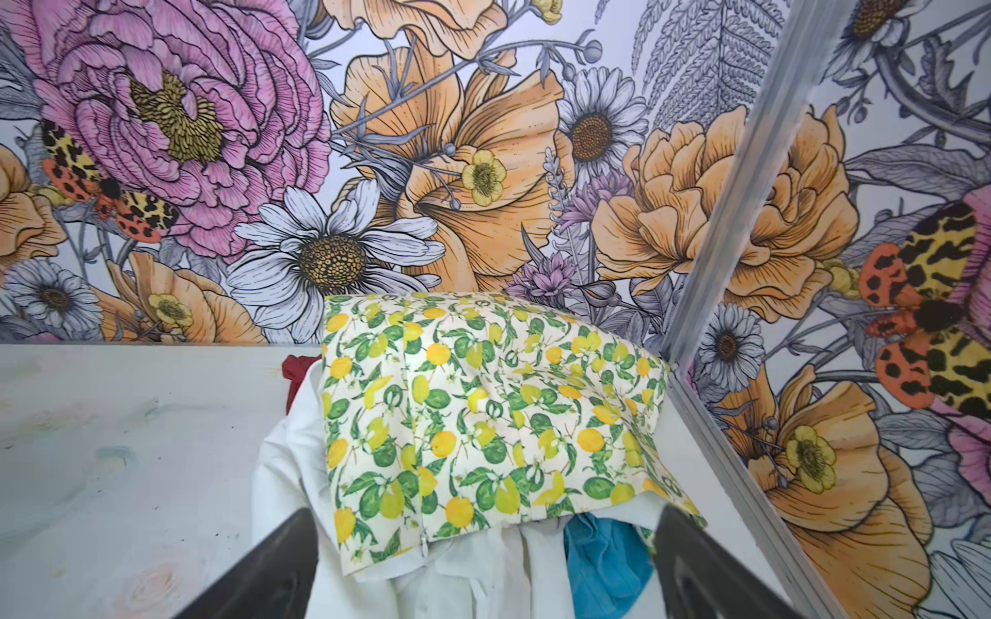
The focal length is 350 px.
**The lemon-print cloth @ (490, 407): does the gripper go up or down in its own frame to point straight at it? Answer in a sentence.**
To aim directly at the lemon-print cloth @ (490, 407), the end effector must shift, in its own frame, down.

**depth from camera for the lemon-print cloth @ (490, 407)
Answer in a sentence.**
The distance between the camera and the lemon-print cloth @ (490, 407) comes out to 32.3 cm.

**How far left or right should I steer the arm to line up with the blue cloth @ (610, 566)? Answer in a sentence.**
The left-right offset of the blue cloth @ (610, 566) with respect to the end effector is 10.6 cm to the right.

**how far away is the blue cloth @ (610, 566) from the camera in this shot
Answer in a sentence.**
The scene depth at the blue cloth @ (610, 566) is 28.9 cm.

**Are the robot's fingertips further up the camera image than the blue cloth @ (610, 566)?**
Yes.

